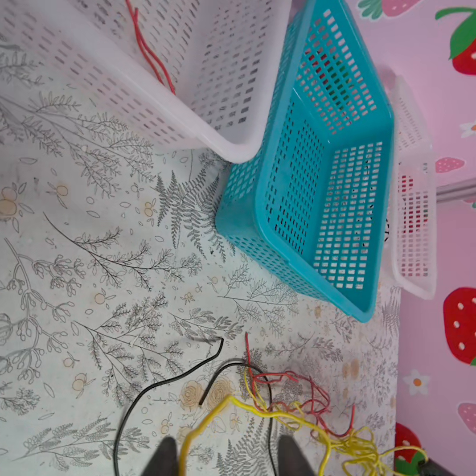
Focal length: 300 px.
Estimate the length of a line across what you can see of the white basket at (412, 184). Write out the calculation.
Physical size: about 36.3 cm
Edges: (410, 91), (412, 292)
Apparent size = sqrt((412 - 410)^2 + (292 - 91)^2) = 201 px
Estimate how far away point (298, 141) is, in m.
0.487
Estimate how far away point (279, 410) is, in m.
0.418
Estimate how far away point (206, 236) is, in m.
0.351
